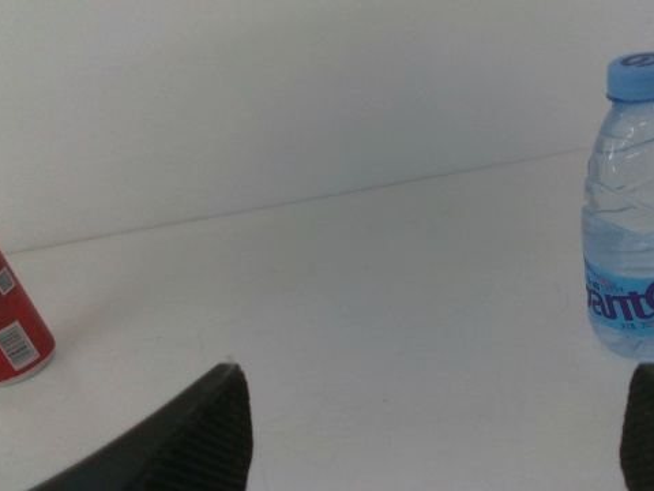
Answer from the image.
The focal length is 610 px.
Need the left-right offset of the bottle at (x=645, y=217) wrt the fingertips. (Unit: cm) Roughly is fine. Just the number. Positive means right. 11
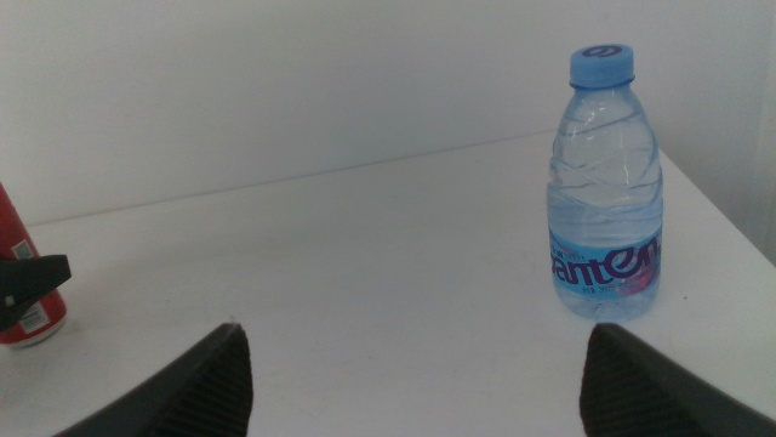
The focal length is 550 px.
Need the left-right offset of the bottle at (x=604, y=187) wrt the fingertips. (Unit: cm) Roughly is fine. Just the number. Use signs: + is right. 11
